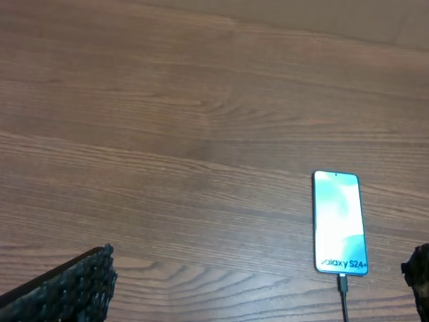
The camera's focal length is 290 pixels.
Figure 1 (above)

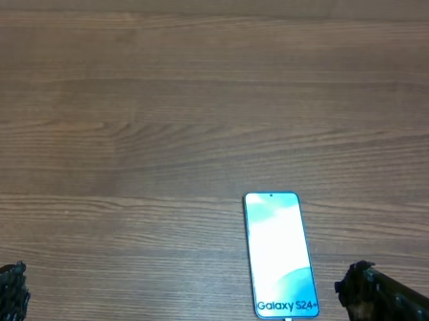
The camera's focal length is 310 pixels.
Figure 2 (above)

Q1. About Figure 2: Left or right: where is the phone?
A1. Right

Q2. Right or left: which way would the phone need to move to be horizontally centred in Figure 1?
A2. Left

